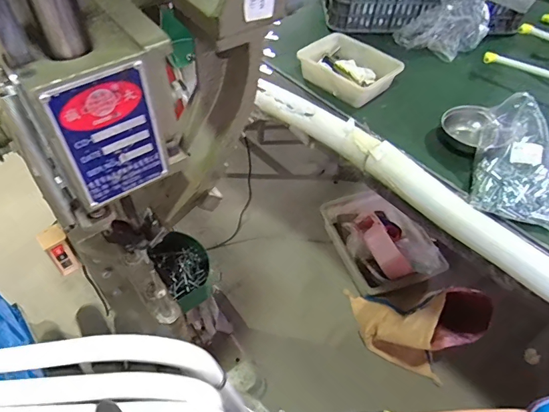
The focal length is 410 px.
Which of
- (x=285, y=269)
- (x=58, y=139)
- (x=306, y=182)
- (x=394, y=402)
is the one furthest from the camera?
(x=306, y=182)

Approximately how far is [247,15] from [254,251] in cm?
158.7

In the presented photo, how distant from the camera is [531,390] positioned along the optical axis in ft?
5.364

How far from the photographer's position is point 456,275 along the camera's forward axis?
168.3 centimetres

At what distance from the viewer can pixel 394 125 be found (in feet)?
3.596

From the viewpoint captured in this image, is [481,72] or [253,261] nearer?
[481,72]

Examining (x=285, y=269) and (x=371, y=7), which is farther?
(x=285, y=269)

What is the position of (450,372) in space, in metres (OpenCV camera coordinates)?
(0.663, 0.630, 1.598)

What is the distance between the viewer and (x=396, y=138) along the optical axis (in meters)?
1.037

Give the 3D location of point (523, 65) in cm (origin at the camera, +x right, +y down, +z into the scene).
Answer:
(70.8, -40.0, 122.0)

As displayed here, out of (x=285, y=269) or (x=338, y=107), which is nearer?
(x=338, y=107)

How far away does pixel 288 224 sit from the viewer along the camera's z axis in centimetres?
206.3

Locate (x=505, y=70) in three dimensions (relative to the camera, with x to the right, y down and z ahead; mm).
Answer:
(692, -408, 1283)

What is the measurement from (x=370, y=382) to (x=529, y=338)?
622mm

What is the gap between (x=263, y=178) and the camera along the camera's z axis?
2.044 m

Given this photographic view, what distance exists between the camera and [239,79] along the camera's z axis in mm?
356

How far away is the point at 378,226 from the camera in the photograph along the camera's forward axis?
5.752 feet

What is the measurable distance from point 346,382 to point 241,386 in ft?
1.497

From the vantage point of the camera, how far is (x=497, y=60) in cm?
124.6

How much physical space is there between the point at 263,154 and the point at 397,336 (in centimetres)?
130.3

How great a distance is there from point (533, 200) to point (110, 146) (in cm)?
85.3

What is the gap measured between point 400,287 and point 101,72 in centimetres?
160.3

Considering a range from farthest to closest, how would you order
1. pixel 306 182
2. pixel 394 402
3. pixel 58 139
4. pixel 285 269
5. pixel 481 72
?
1. pixel 306 182
2. pixel 285 269
3. pixel 394 402
4. pixel 481 72
5. pixel 58 139
